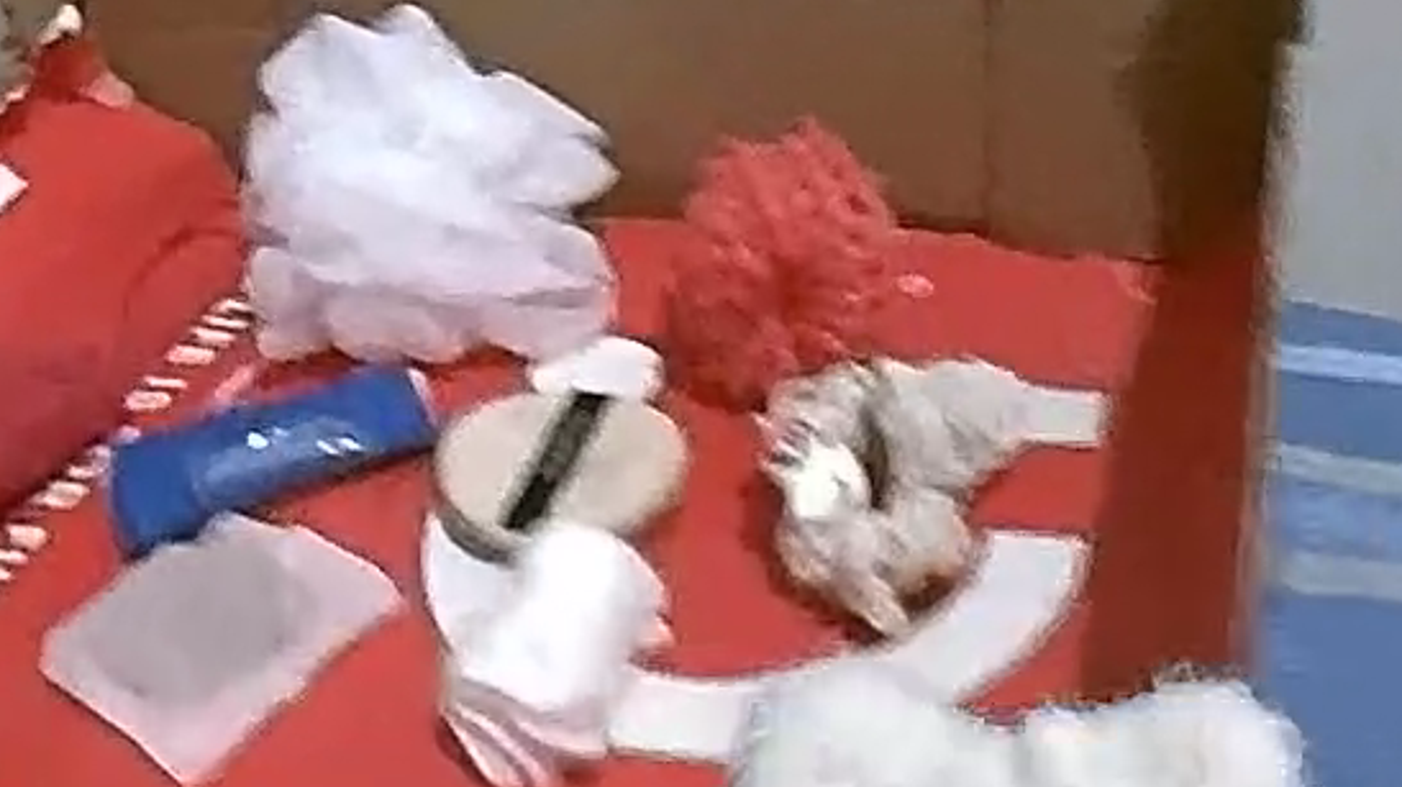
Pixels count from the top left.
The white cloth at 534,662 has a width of 1.2 in.
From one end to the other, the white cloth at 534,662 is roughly 1.9 in.
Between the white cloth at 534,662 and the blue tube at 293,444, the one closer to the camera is the white cloth.
